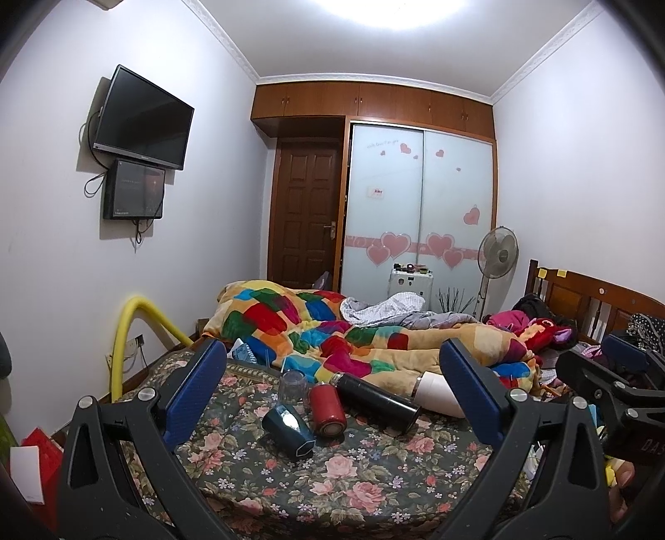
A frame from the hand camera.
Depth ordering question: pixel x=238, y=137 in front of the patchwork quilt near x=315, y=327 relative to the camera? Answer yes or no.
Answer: No
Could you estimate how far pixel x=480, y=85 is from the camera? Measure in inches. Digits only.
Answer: 68.6
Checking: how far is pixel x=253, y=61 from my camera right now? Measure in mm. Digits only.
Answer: 1783
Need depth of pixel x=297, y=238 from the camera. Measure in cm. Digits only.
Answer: 305.7
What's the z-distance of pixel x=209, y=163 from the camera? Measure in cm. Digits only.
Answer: 173.2
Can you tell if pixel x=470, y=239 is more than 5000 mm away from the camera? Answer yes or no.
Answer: No
